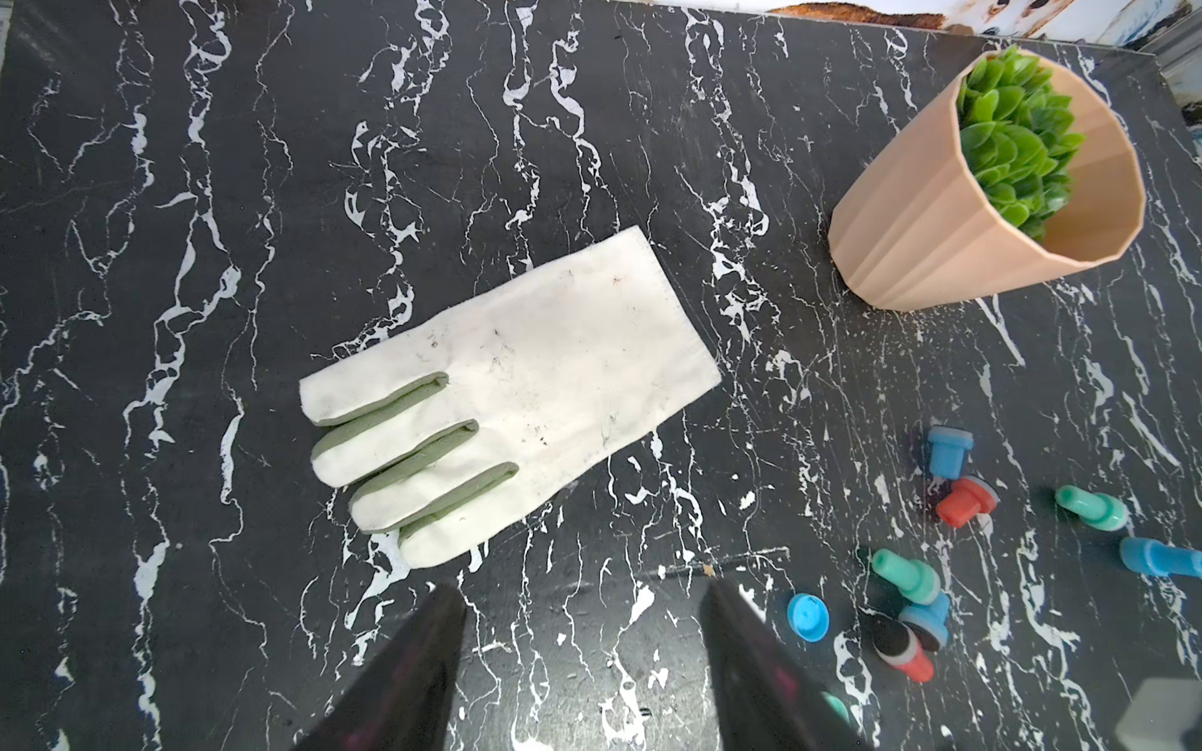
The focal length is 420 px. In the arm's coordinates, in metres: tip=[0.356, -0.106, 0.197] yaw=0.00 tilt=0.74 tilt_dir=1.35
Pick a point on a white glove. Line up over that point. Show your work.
White glove: at (548, 371)
Going straight down, the gripper lands at: (532, 525)
Offset right in the image ≈ 0.007 m
Offset up in the image ≈ 0.094 m
Image right, in the arm's axes = (cos(yaw), sin(yaw)) = (cos(0.00), sin(0.00)) = (1.000, 0.000)
Image up, in the arm's axes = (-sin(yaw), cos(yaw)) = (0.000, 1.000)
Move = offset right × image right + offset up × image up = 0.007 × (1.000, 0.000) + 0.094 × (0.000, 1.000) = (0.007, 0.094) m
Goal = tip + move = (0.356, -0.106) + (0.007, 0.094) = (0.363, -0.012) m
Distance to move = √(0.007² + 0.094²) = 0.094 m
Lined up already (within 0.02 m)? 0.094 ≥ 0.02, so no
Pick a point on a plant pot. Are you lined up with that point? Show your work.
Plant pot: at (924, 246)
Going straight down, the gripper lands at: (532, 525)
Offset right in the image ≈ 0.240 m
Offset up in the image ≈ 0.163 m
Image right, in the arm's axes = (cos(yaw), sin(yaw)) = (cos(0.00), sin(0.00)) = (1.000, 0.000)
Image up, in the arm's axes = (-sin(yaw), cos(yaw)) = (0.000, 1.000)
Move = offset right × image right + offset up × image up = 0.240 × (1.000, 0.000) + 0.163 × (0.000, 1.000) = (0.240, 0.163) m
Goal = tip + move = (0.356, -0.106) + (0.240, 0.163) = (0.596, 0.057) m
Distance to move = √(0.240² + 0.163²) = 0.290 m
Lined up (within 0.02 m)? 0.290 ≥ 0.02, so no
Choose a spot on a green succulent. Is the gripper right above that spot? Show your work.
Green succulent: at (1020, 147)
Going straight down, the gripper lands at: (532, 525)
Offset right in the image ≈ 0.263 m
Offset up in the image ≈ 0.199 m
Image right, in the arm's axes = (cos(yaw), sin(yaw)) = (cos(0.00), sin(0.00)) = (1.000, 0.000)
Image up, in the arm's axes = (-sin(yaw), cos(yaw)) = (0.000, 1.000)
Move = offset right × image right + offset up × image up = 0.263 × (1.000, 0.000) + 0.199 × (0.000, 1.000) = (0.263, 0.199) m
Goal = tip + move = (0.356, -0.106) + (0.263, 0.199) = (0.619, 0.093) m
Distance to move = √(0.263² + 0.199²) = 0.330 m
Lined up (within 0.02 m)? 0.330 ≥ 0.02, so no
